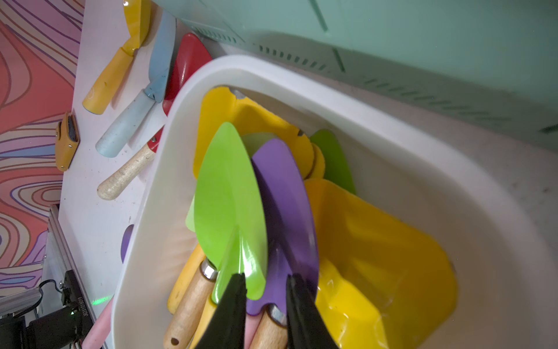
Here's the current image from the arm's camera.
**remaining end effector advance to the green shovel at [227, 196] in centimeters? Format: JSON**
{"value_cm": 3.5}

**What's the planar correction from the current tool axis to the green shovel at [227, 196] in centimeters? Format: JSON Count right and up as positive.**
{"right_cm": -2.6, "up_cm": 2.5}

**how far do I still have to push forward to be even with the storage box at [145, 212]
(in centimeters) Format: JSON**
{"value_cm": 4.9}

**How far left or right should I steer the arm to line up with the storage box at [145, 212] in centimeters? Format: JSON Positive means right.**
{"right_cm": -8.9}

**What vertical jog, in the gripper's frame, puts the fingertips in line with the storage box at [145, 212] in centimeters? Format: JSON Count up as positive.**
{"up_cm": 0.4}

